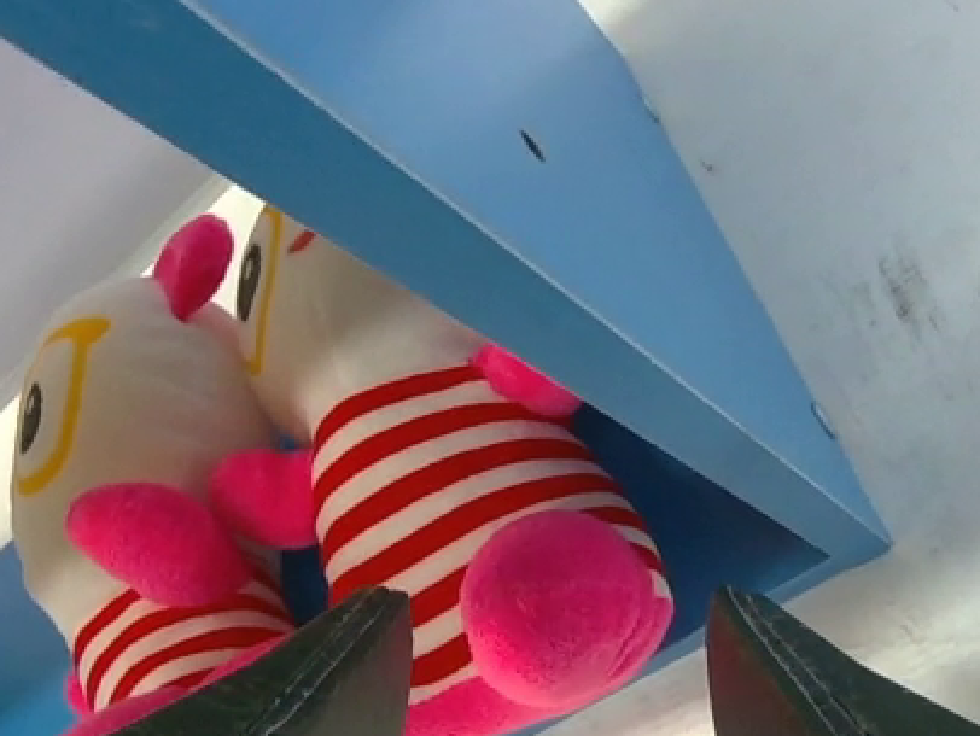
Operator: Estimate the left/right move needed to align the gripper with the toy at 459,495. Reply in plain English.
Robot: The off-center distance of the toy at 459,495 from the gripper centerline is 1.9 cm to the left.
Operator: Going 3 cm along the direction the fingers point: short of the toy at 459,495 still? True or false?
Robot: True.
